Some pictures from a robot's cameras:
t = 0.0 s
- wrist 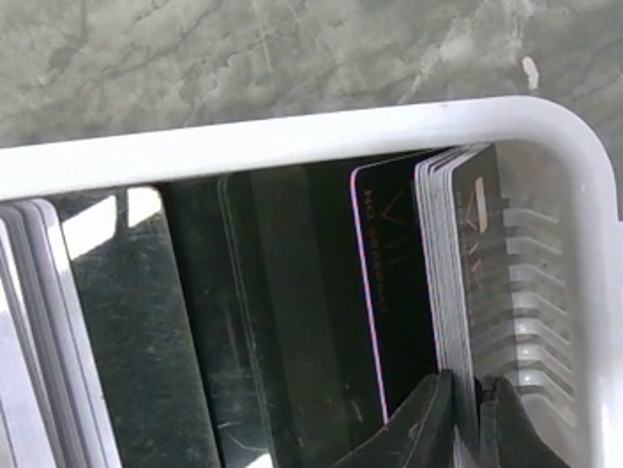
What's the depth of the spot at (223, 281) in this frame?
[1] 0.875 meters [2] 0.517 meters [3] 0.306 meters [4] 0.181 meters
4
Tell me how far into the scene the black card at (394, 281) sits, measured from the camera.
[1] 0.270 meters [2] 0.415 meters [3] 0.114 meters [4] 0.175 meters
4
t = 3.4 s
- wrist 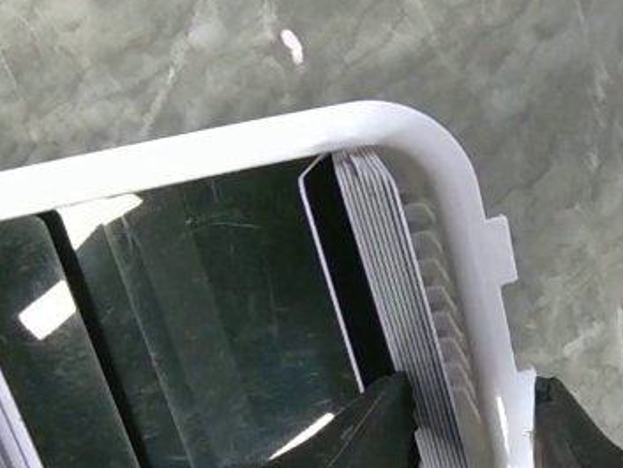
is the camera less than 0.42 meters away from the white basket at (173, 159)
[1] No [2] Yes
2
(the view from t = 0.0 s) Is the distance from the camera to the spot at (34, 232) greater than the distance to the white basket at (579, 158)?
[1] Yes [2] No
1
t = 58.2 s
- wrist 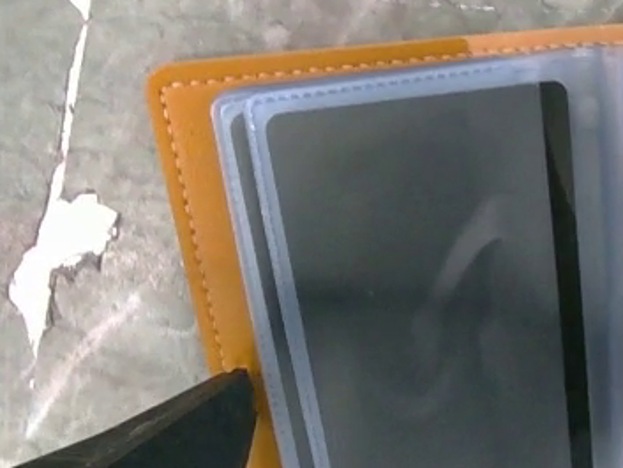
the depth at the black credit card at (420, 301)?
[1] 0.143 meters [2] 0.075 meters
1
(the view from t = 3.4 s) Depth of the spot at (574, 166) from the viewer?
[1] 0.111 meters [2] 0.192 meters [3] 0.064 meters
2
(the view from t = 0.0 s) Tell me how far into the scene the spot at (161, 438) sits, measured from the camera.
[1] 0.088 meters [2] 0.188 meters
2
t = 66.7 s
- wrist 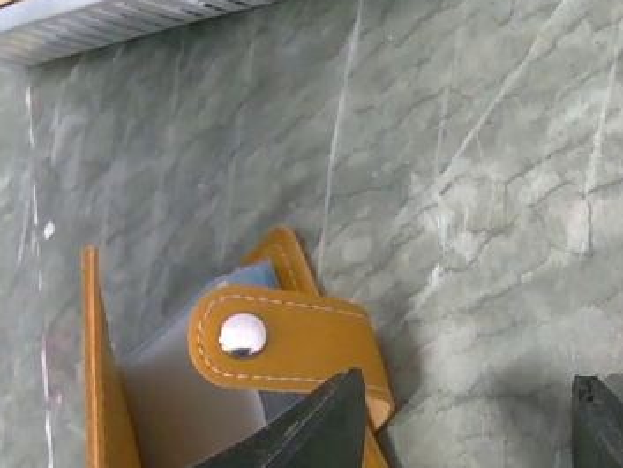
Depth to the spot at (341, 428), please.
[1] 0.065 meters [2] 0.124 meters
2
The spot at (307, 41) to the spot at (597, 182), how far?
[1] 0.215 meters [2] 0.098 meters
2
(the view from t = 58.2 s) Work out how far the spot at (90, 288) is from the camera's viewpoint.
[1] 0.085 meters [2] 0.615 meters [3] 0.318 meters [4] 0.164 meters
4
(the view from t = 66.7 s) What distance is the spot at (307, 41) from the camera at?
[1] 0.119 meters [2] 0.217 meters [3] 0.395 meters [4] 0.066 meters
2
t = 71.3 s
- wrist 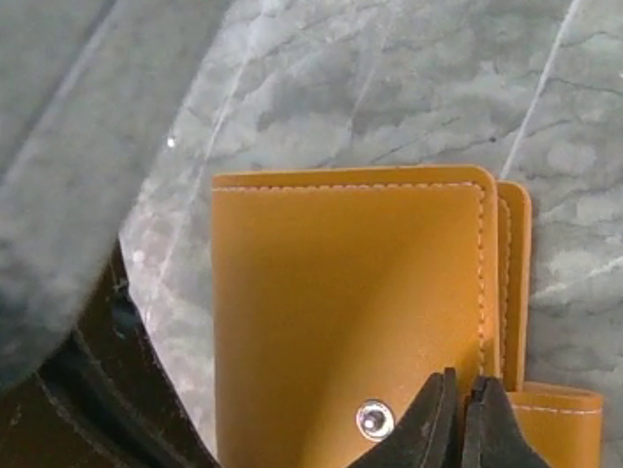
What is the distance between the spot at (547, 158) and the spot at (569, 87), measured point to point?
0.015 meters
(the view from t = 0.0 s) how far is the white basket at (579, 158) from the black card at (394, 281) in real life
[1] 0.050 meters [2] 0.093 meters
1
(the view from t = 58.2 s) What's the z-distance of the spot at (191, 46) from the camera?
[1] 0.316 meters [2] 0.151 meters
2
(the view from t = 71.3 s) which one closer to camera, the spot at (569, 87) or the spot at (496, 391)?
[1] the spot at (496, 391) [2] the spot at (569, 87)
1
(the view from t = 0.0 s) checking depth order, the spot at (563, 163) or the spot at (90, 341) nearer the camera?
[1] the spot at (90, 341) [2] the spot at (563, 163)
2
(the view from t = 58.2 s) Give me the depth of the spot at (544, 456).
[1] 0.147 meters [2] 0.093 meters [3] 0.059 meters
1
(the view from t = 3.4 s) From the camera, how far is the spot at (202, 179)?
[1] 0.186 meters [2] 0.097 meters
1
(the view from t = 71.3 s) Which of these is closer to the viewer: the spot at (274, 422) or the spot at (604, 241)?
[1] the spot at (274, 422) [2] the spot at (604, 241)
2
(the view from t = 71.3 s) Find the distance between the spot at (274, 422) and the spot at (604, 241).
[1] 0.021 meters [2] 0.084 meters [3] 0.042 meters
2
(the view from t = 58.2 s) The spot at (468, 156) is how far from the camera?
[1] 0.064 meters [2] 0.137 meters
2
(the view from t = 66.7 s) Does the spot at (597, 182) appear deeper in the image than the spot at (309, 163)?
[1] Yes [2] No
2
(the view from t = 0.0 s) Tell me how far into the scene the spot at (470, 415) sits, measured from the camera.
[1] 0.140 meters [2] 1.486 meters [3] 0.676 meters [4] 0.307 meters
1
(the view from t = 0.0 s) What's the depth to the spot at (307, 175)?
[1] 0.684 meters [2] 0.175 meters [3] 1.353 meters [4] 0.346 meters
2
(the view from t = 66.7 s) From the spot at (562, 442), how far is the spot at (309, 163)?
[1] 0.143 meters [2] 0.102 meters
2
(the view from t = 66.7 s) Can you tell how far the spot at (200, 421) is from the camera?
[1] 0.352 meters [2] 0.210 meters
2
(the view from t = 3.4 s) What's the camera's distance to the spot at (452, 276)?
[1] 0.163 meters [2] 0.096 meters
1
